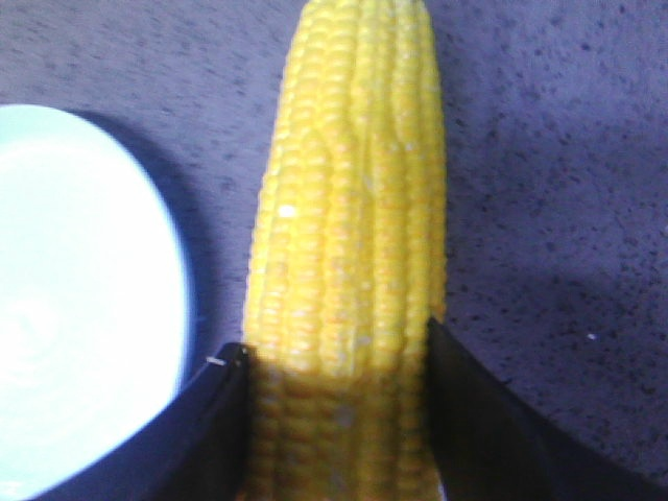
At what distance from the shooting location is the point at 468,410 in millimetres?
90

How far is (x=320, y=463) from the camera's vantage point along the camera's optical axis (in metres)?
0.098

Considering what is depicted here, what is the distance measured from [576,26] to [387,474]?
173 millimetres

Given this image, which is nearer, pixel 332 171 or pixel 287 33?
pixel 332 171

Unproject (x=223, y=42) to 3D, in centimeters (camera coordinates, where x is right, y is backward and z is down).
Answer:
(-4.6, -22.3, -8.5)

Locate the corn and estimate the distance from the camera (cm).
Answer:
[350, 252], 10.6 cm

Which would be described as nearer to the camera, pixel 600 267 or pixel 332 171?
pixel 332 171

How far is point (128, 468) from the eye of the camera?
0.066m

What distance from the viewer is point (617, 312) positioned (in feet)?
0.548

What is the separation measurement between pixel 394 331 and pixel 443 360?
0.011 metres

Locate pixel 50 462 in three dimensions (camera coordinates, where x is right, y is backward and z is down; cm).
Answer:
(-11.6, -21.5, 9.3)

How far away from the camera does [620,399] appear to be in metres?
0.163

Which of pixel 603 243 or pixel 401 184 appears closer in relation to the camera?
pixel 401 184

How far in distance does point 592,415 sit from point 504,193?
77mm

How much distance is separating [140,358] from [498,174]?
0.154m

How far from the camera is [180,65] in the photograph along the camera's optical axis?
22.7 centimetres

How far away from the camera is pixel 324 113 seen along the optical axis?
11.4 centimetres

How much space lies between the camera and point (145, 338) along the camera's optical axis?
205 millimetres
